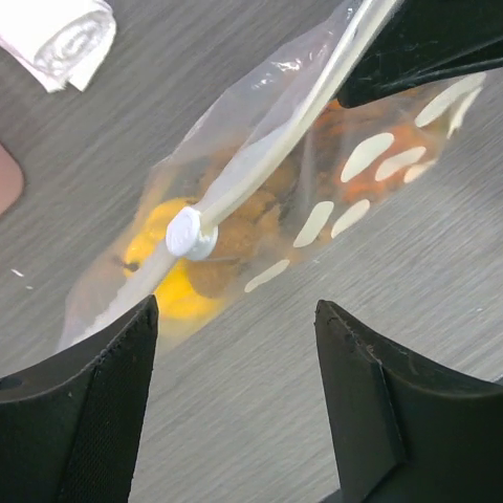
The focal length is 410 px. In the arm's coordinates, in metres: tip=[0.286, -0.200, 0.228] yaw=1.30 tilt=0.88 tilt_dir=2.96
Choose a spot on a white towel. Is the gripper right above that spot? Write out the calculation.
White towel: pixel (62, 39)
Where the gripper would land: (269, 273)
Offset right in the image ≈ -0.159 m
Offset up in the image ≈ 0.187 m
Image right, in the arm's axes = (cos(yaw), sin(yaw)) = (cos(1.30), sin(1.30)) = (0.267, 0.964)
Image up, in the arm's axes = (-sin(yaw), cos(yaw)) = (-0.964, 0.267)
Move = offset right × image right + offset up × image up = -0.159 × (0.267, 0.964) + 0.187 × (-0.964, 0.267) = (-0.223, -0.103) m
Target = tip + move = (0.286, -0.200) + (-0.223, -0.103) = (0.063, -0.303) m
Length of the move = √((-0.223)² + (-0.103)²) = 0.246 m
Lined up (within 0.02 m)? 0.246 ≥ 0.02, so no
